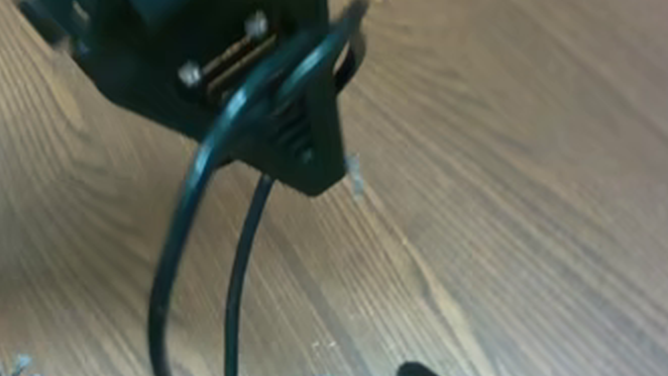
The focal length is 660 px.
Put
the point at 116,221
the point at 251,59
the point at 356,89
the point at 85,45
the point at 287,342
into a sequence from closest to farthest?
the point at 85,45, the point at 251,59, the point at 287,342, the point at 116,221, the point at 356,89

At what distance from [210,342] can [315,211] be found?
12.2 cm

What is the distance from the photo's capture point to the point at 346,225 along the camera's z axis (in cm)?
48.5

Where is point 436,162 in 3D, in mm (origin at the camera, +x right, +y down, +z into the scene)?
(74, -20, 514)

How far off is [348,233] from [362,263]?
0.081 ft

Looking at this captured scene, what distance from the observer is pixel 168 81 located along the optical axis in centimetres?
16.0

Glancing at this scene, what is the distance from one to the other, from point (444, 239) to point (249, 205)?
0.14 metres

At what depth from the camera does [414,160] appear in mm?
514

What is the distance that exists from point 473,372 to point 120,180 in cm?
28.4

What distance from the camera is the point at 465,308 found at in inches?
18.13

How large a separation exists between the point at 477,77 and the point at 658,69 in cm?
13.8

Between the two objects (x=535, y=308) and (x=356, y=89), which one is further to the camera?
(x=356, y=89)

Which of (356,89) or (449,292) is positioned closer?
(449,292)

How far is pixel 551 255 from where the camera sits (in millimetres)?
482

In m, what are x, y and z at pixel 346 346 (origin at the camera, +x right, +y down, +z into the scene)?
(0.006, 0.103, 0.443)

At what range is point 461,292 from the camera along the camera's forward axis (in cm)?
46.6

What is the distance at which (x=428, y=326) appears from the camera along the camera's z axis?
1.485 feet

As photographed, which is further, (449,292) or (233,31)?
(449,292)

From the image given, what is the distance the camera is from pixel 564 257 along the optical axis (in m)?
0.48

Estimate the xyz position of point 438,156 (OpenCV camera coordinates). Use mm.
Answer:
(76, -24, 517)

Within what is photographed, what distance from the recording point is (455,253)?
47.9 cm

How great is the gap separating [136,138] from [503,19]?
1.071ft

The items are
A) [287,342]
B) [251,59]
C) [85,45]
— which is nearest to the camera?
[85,45]
